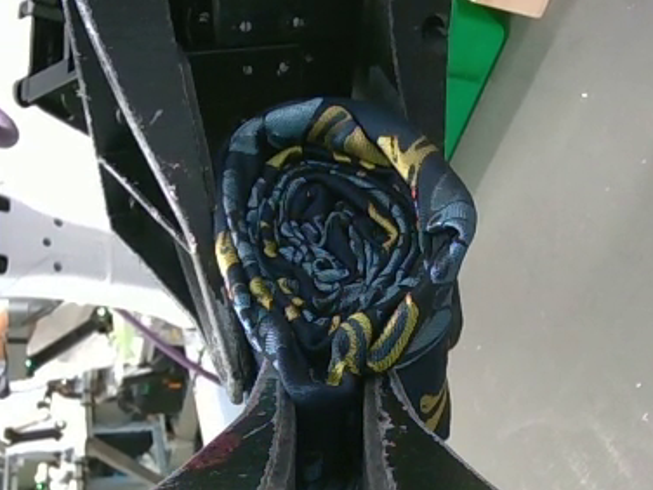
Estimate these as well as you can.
range to the surface at <497, 112>: 47 centimeters.
the surface at <560, 433> depth from viewpoint: 40 centimeters.
the surface at <488, 18> distance from viewpoint: 45 centimeters.
the surface at <408, 414>–the surface at <323, 235> distance: 5 centimeters.
